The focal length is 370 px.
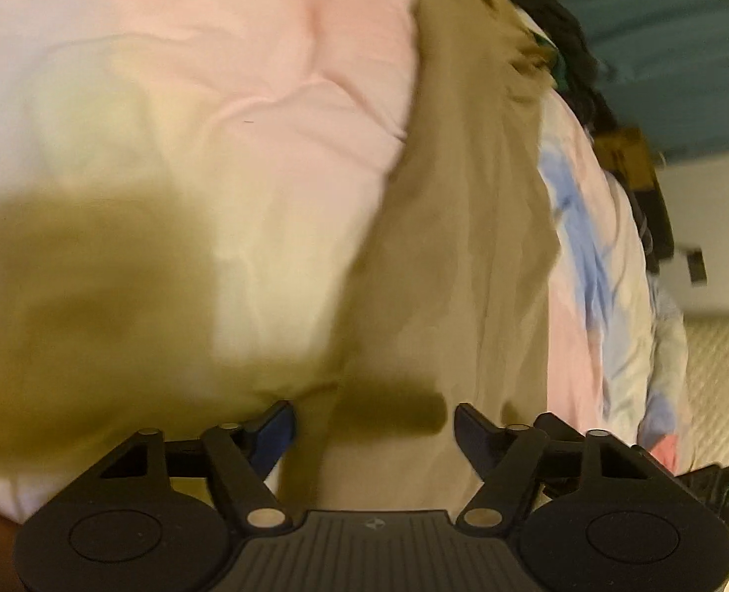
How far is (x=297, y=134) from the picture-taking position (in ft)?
0.538

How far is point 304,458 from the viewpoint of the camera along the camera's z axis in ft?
0.464

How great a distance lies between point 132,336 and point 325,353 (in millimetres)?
82

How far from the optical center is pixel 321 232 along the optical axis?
0.541 feet

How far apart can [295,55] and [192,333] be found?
6.10 inches

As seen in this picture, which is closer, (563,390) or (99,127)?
(99,127)

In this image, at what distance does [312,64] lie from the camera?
176mm

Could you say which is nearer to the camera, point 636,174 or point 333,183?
point 333,183

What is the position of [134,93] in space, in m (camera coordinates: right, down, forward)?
(-0.095, -0.085, 0.113)

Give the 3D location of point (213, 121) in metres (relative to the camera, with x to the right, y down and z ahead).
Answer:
(-0.066, -0.077, 0.138)

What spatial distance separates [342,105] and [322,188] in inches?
2.23

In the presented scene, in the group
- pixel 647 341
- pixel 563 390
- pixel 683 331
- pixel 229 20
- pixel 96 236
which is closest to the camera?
pixel 96 236

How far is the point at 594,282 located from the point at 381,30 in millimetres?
432

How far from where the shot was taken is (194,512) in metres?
0.056

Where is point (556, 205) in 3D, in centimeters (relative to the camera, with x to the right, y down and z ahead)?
(23.3, -11.5, 40.1)

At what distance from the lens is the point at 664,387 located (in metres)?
0.748

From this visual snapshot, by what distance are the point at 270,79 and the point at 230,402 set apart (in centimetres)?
15.3

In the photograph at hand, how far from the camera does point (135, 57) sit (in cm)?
11.2

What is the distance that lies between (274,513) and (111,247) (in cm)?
10.5

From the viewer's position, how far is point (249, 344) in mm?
139

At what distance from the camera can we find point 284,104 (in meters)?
0.162

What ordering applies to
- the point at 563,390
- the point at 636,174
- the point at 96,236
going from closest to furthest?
the point at 96,236 < the point at 563,390 < the point at 636,174

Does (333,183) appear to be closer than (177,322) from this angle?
No
